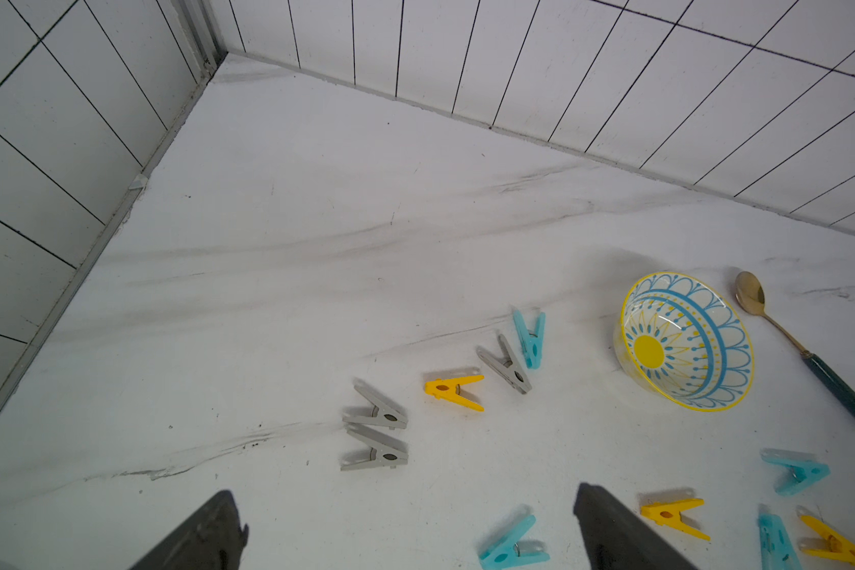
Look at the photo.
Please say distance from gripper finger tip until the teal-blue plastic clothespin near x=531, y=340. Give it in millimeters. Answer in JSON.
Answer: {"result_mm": 276}
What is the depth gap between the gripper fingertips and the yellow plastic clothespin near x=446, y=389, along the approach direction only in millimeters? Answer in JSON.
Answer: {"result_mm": 182}
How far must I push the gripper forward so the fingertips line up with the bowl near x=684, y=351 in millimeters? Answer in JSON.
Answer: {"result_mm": 226}
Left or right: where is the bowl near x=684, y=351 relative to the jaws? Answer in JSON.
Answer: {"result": "right"}
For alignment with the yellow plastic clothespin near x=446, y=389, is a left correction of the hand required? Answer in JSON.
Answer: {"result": false}
